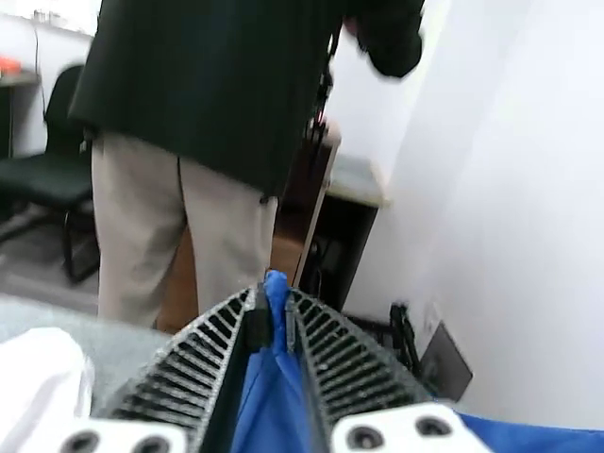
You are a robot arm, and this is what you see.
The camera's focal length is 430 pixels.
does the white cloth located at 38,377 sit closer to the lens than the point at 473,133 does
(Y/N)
Y
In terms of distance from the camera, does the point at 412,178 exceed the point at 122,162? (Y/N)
Y
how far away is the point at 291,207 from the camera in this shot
approx. 48.5 in
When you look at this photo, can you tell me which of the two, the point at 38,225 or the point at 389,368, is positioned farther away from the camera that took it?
the point at 38,225
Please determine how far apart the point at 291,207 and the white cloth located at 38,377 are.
approx. 32.0 in
